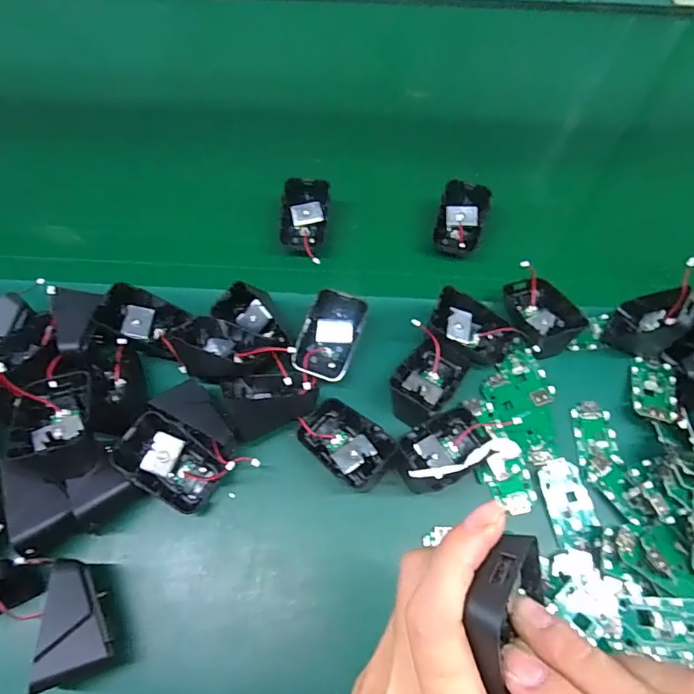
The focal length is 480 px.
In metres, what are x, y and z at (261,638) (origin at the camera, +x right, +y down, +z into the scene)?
(-0.054, 0.186, 0.306)

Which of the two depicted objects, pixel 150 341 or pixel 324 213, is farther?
pixel 324 213

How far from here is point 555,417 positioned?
14.57 inches

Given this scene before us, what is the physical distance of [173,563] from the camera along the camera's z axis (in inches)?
12.92

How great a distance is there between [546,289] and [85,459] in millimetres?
378

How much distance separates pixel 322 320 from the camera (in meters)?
0.391

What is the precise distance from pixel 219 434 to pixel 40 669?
158mm

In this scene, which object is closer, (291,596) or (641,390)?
(291,596)

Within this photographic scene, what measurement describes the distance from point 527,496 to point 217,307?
0.907ft

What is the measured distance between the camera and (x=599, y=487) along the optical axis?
0.348 meters

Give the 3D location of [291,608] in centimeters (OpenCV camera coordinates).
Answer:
(-3.6, 17.3, 31.5)

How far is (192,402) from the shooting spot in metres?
0.346

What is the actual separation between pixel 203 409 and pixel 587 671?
0.272 m

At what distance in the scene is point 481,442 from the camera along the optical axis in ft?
1.157

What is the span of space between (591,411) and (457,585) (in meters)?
0.278

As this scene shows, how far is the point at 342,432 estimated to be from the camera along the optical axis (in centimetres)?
36.0

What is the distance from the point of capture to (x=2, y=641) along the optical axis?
0.317 m

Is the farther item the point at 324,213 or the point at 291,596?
the point at 324,213

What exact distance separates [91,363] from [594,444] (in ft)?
1.315

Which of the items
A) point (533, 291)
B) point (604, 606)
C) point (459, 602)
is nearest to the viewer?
point (459, 602)

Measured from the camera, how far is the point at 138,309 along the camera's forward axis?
39.6cm

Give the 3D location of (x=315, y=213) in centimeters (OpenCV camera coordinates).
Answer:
(-3.0, -12.9, 46.0)

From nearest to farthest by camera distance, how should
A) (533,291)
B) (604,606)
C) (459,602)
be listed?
(459,602), (604,606), (533,291)
